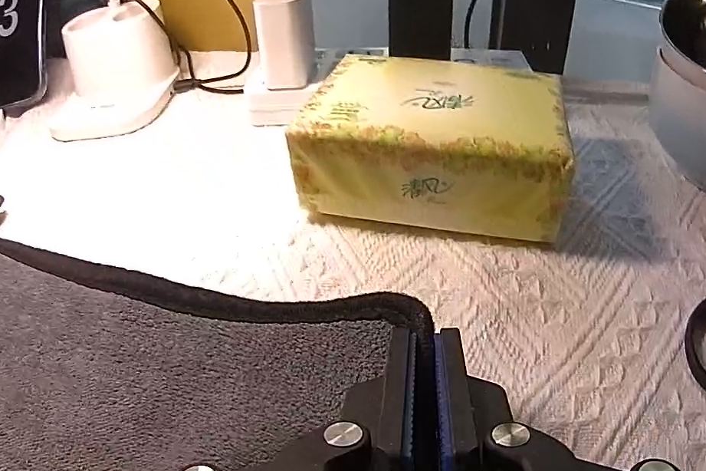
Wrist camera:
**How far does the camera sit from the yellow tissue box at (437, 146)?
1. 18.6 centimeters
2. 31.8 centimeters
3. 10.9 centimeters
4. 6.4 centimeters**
1. 18.6 centimeters

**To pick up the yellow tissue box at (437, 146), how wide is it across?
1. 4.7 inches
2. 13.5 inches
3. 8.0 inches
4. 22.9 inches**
1. 4.7 inches

